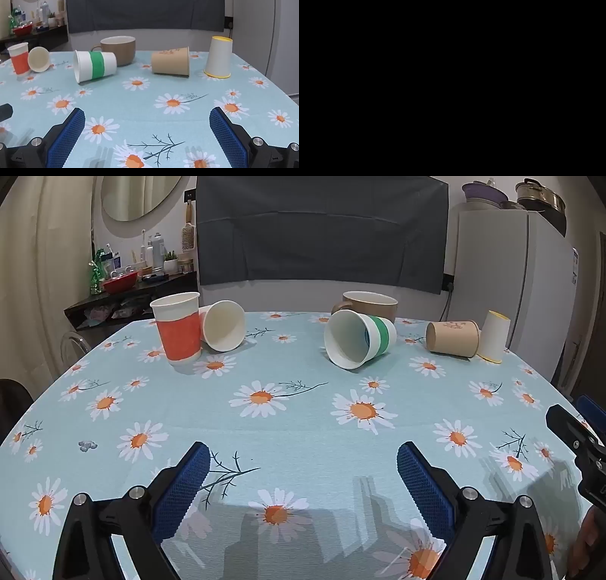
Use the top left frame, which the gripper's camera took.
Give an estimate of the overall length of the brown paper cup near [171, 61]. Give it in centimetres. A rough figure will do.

9 cm

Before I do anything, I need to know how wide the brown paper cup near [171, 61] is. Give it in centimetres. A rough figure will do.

6 cm

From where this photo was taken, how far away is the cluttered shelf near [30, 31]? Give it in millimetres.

901 mm

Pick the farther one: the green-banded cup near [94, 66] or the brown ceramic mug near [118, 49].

the brown ceramic mug

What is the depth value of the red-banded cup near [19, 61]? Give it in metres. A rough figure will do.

0.34 m

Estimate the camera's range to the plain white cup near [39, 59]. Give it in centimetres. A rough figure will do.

39 cm

